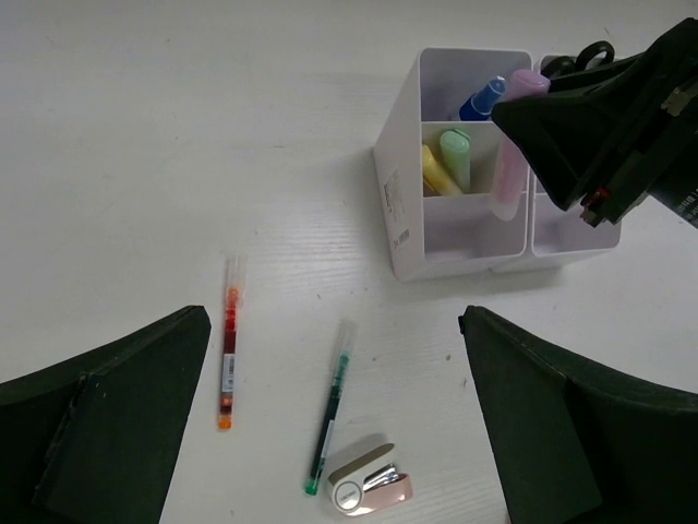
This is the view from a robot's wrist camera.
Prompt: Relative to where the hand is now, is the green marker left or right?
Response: My answer: right.

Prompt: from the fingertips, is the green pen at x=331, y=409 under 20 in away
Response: Yes.

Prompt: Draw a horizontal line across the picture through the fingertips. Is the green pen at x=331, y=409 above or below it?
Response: In the picture, the green pen at x=331, y=409 is below the fingertips.

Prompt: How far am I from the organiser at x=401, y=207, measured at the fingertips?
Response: It measures 8.8 in.

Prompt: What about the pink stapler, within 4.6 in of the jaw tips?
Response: No.

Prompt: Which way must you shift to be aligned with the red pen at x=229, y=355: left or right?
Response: Should be left.

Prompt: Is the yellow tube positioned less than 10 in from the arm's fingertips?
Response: Yes.

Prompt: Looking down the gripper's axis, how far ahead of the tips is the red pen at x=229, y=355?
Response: 3.1 in from the fingertips.

